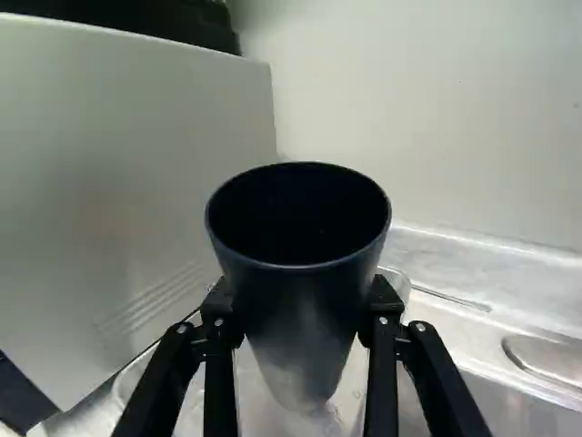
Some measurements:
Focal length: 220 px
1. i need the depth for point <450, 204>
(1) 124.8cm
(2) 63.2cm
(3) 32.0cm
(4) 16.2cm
(3) 32.0cm
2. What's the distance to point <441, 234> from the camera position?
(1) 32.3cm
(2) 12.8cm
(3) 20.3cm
(1) 32.3cm
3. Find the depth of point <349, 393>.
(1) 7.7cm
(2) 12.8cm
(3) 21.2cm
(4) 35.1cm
(3) 21.2cm
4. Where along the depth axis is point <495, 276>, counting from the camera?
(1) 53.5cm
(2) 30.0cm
(2) 30.0cm
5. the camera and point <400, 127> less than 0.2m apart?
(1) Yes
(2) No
(2) No
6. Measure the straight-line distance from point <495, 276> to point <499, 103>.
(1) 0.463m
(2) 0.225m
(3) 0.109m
(2) 0.225m
